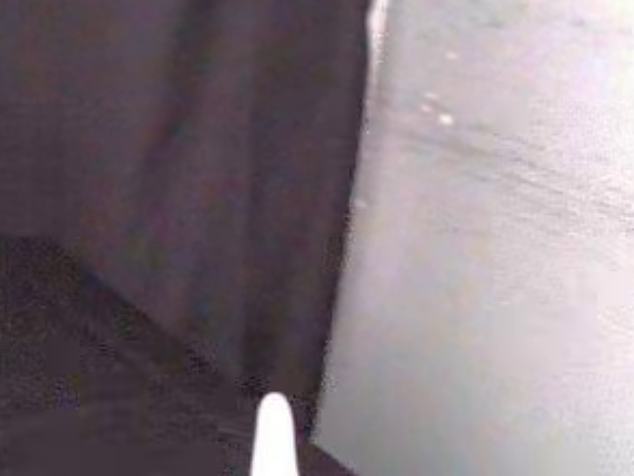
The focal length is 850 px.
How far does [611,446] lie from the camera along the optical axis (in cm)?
74.8

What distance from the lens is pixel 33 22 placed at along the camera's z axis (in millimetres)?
755

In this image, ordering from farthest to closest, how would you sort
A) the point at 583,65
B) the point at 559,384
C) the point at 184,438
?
the point at 559,384, the point at 583,65, the point at 184,438

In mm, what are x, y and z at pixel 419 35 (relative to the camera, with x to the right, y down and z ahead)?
(98, -198, 837)

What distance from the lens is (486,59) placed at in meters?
0.789

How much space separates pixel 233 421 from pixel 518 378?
12.61 inches

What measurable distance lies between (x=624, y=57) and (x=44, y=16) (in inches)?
19.73

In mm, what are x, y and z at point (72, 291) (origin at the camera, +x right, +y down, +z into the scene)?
(-220, 49, 746)

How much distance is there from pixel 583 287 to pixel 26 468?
1.572 feet

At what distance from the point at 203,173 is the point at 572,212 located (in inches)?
14.06

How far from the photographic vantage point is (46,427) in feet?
1.755

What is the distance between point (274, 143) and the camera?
0.869 m

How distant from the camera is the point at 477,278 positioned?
821mm

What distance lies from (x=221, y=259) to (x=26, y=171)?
22.3 centimetres

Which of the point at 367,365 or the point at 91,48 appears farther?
the point at 367,365

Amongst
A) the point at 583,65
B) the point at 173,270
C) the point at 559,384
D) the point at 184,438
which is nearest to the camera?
the point at 184,438

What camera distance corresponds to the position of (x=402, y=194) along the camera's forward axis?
2.874 ft

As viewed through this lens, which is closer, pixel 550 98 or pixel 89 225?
pixel 550 98

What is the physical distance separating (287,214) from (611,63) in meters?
0.339

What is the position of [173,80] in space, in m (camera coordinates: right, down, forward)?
(-0.143, -0.157, 0.830)

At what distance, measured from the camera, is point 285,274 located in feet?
2.947

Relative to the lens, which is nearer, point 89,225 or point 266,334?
point 89,225

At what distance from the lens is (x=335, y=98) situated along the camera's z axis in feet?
2.791
